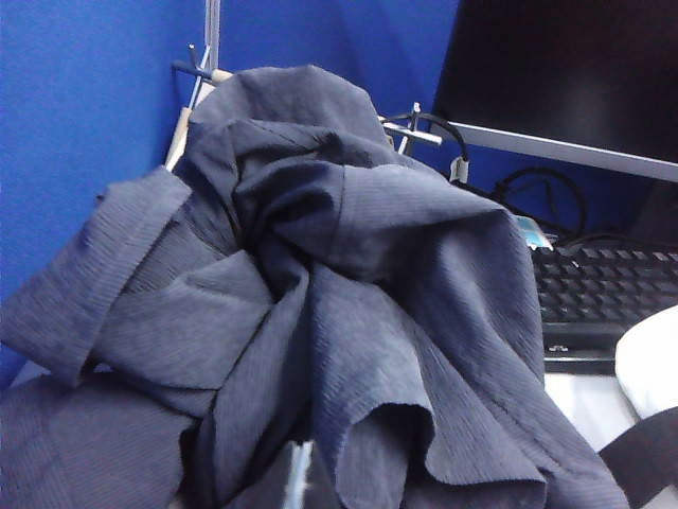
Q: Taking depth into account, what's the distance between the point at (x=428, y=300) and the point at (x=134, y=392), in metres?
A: About 0.140 metres.
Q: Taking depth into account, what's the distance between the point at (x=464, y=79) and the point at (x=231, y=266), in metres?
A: About 0.285 metres.
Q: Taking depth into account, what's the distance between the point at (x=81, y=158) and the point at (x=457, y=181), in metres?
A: About 0.338 metres.
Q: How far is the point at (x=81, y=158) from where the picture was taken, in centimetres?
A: About 29.5 centimetres.
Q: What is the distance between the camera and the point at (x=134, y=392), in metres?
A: About 0.204 metres.
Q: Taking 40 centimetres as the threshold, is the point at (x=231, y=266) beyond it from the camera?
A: No.
